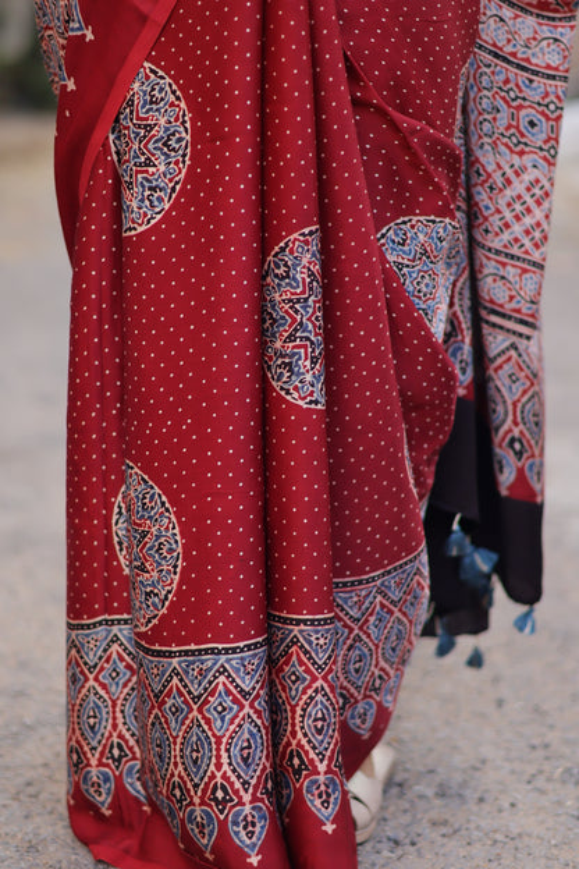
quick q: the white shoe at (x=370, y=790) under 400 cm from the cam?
yes
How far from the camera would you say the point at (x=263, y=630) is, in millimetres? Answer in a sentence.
From the lens, the point at (x=263, y=630) is about 1598 mm away.
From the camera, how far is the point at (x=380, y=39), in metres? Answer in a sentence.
Measured from the camera, the point at (x=380, y=39) is 1.560 m away.
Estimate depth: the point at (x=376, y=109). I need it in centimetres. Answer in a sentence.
From where the picture was taken, the point at (x=376, y=109) is about 156.8 cm away.
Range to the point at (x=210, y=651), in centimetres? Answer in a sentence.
Measured from the camera, the point at (x=210, y=651) is 158.6 cm away.
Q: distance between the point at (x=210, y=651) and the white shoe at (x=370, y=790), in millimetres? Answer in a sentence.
As the crow flies, the point at (x=210, y=651) to the white shoe at (x=370, y=790) is 323 mm.
